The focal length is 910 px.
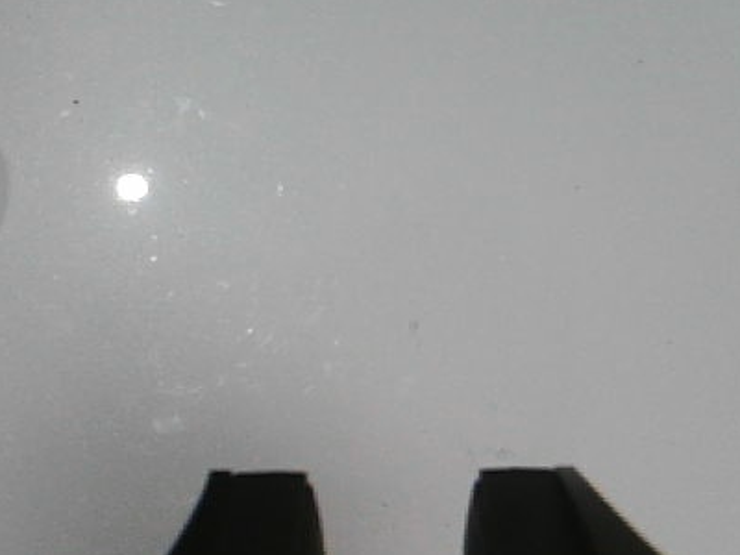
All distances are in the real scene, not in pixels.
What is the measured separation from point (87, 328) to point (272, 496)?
0.921ft

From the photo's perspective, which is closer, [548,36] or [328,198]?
[328,198]

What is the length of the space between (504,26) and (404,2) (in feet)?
0.167

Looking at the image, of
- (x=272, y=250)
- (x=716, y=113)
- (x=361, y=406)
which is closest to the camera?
(x=361, y=406)

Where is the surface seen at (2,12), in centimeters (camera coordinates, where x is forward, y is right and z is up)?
(43.1, -17.1, 12.4)

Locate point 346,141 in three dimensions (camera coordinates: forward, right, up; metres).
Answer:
(0.415, -0.011, 0.062)

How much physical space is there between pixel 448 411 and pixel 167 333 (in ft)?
0.384

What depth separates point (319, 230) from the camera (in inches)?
15.49

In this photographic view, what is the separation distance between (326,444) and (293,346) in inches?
1.69

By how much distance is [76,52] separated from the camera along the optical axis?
1.392 feet

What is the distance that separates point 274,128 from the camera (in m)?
0.415

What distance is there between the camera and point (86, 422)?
348 millimetres

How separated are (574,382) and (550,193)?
0.297ft

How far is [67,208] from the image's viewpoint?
388 mm

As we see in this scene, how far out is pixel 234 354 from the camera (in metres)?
0.365

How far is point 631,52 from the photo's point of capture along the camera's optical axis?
1.490ft

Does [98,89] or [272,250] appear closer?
[272,250]

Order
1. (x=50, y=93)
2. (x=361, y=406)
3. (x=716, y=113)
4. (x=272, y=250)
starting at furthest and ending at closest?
1. (x=716, y=113)
2. (x=50, y=93)
3. (x=272, y=250)
4. (x=361, y=406)

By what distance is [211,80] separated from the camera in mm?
424

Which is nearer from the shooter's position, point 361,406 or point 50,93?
point 361,406

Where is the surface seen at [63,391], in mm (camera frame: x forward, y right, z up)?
(352, -118, -44)

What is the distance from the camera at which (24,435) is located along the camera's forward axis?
343mm

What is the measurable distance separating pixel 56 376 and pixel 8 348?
0.023 metres
